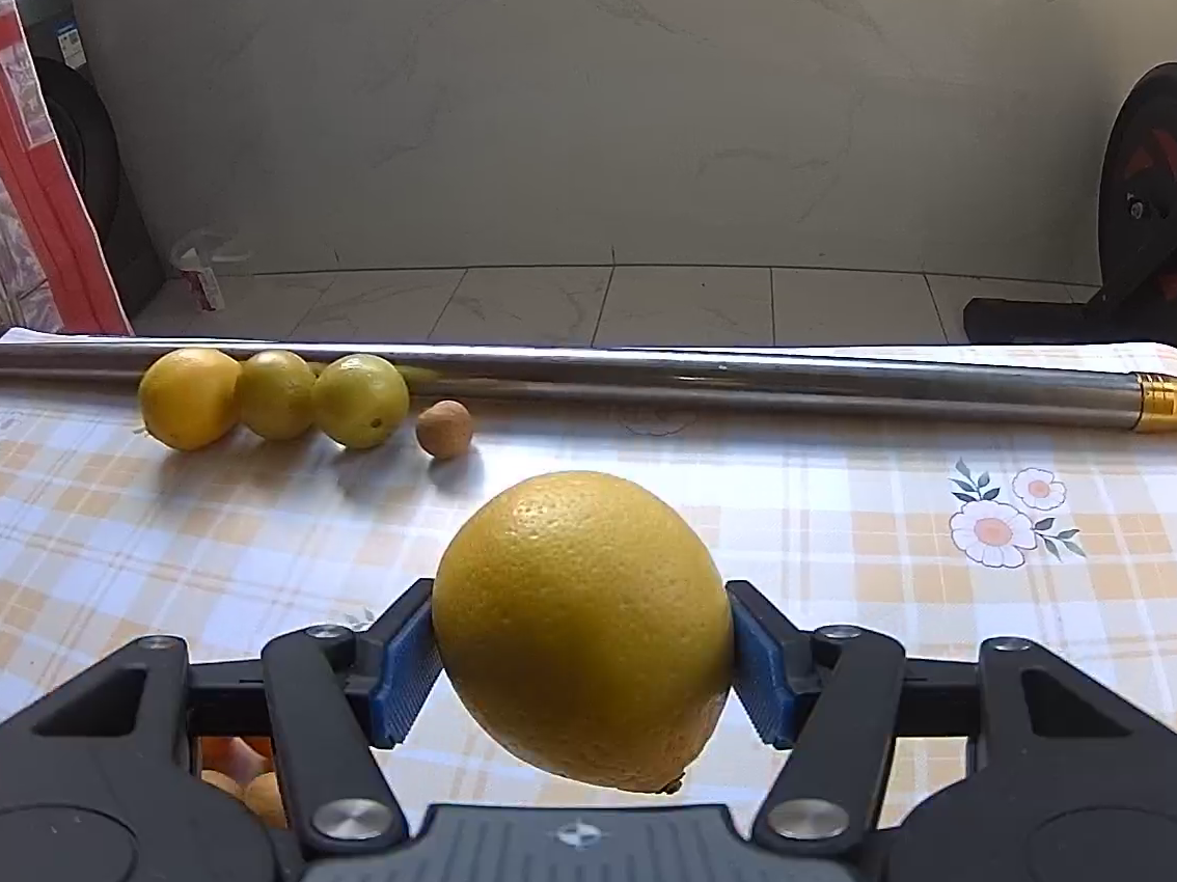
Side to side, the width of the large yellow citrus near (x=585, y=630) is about 48 millimetres.
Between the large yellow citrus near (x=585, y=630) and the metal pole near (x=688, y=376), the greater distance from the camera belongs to the metal pole.
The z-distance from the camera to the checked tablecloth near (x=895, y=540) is 299 millimetres.
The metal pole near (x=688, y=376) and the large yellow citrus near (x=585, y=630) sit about 274 millimetres from each other.
